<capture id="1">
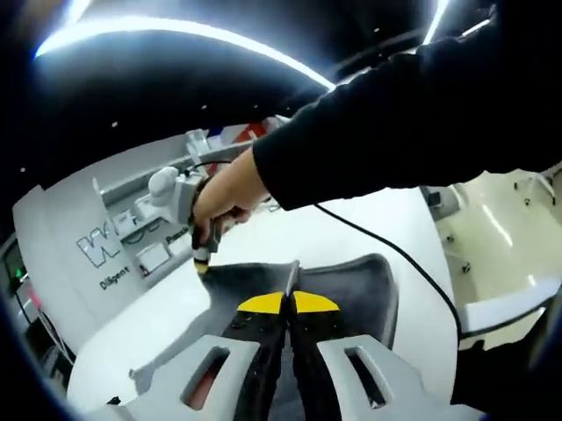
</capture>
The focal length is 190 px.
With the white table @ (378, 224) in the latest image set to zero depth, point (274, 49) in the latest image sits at 154 cm.
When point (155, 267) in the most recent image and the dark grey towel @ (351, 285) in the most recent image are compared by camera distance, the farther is point (155, 267) in the most recent image.
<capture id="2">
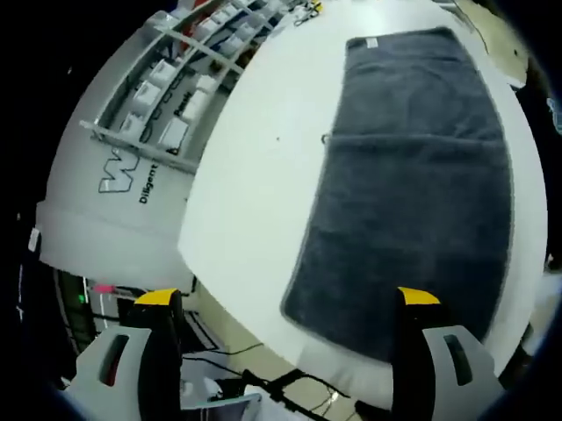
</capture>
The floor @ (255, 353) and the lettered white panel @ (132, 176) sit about 244 cm from each other.
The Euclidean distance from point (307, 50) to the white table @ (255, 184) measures 58 cm.
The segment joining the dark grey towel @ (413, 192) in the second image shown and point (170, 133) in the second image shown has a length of 235 cm.
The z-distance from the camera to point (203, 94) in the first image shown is 243 cm.
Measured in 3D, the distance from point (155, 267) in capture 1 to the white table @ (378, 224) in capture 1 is 242 cm.
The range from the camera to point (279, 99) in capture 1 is 421 cm.
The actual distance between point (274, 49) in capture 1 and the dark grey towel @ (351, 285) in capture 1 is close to 288 cm.
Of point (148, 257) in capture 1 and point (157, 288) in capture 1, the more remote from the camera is point (148, 257) in capture 1.
